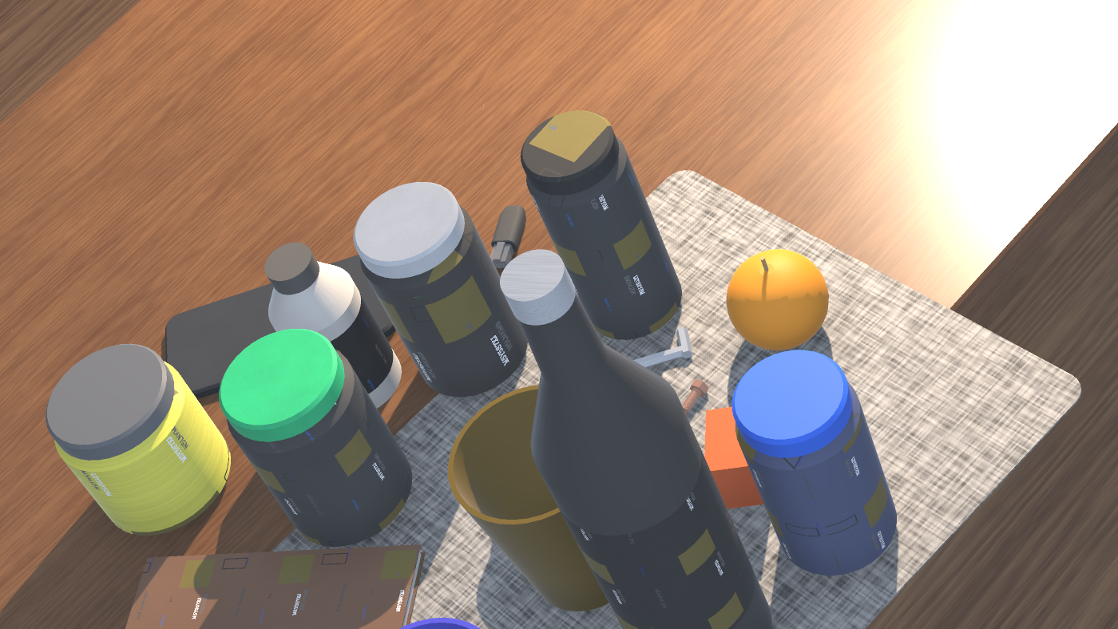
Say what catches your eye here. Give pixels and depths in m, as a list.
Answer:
- bottle (628,469): 1.033 m

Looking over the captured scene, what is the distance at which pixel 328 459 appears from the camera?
4.090 ft

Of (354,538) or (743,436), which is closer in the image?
(743,436)

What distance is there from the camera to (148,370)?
132.2 centimetres

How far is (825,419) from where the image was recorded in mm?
1103

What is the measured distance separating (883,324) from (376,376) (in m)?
0.312

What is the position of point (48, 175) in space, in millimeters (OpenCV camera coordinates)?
(-376, -103, 1625)

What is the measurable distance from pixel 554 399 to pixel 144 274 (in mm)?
579

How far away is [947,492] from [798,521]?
0.336 ft

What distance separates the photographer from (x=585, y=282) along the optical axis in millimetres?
1305

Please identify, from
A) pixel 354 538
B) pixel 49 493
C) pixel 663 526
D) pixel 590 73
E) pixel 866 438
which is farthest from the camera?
pixel 590 73

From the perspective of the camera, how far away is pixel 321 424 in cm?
123.4

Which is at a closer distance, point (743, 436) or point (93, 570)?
point (743, 436)

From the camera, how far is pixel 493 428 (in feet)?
3.961

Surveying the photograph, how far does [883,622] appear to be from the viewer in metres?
2.024

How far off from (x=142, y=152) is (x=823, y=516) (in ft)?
2.224

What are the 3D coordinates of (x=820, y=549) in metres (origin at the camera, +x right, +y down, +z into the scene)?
(0.138, 0.124, 1.168)

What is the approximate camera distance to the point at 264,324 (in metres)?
1.442
